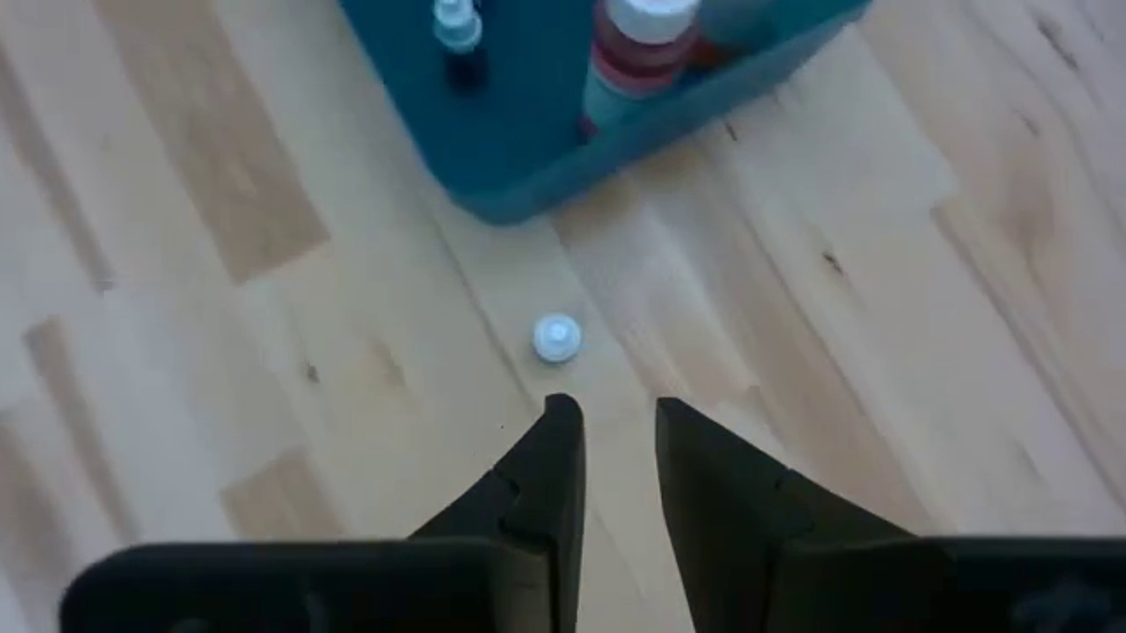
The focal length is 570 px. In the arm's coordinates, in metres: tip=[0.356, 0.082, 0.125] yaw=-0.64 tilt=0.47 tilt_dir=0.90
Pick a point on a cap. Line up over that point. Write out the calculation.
Cap: at (556, 336)
Where the gripper would land: (584, 400)
Offset right in the image ~ -0.012 m
Offset up in the image ~ 0.023 m
Image right, in the arm's axes = (cos(yaw), sin(yaw)) = (cos(-0.64), sin(-0.64)) = (0.802, -0.597)
Image up, in the arm's axes = (-sin(yaw), cos(yaw)) = (0.597, 0.802)
Move = offset right * image right + offset up * image up = -0.012 * (0.802, -0.597) + 0.023 * (0.597, 0.802) = (0.004, 0.026) m
New position = tip + move = (0.356, 0.082) + (0.004, 0.026) = (0.360, 0.108) m
Length of the move = sqrt(0.004**2 + 0.026**2) = 0.026 m
Lined up to begin with (within 0.02 m)? 0.026 >= 0.02, so no
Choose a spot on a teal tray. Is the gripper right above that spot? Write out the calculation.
Teal tray: at (511, 159)
Where the gripper would land: (584, 400)
Offset right in the image ~ -0.034 m
Offset up in the image ~ 0.107 m
Image right, in the arm's axes = (cos(yaw), sin(yaw)) = (cos(-0.64), sin(-0.64)) = (0.802, -0.597)
Image up, in the arm's axes = (-sin(yaw), cos(yaw)) = (0.597, 0.802)
Move = offset right * image right + offset up * image up = -0.034 * (0.802, -0.597) + 0.107 * (0.597, 0.802) = (0.037, 0.106) m
New position = tip + move = (0.356, 0.082) + (0.037, 0.106) = (0.393, 0.188) m
Length of the move = sqrt(0.037**2 + 0.106**2) = 0.112 m
Lined up (within 0.02 m)? 0.112 >= 0.02, so no
